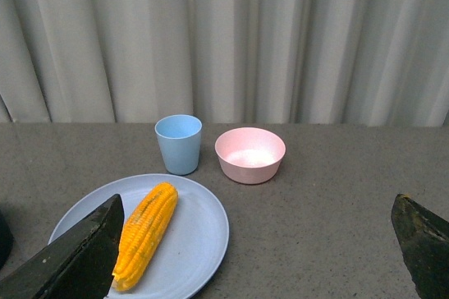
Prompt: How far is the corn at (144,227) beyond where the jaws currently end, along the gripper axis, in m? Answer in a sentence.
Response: Measured along the approach axis, the fingertips are short of the corn at (144,227) by 0.203 m.

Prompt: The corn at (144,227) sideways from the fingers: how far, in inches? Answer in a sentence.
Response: Lining my fingers up with the corn at (144,227) takes a sideways move of 4.1 in to the left.

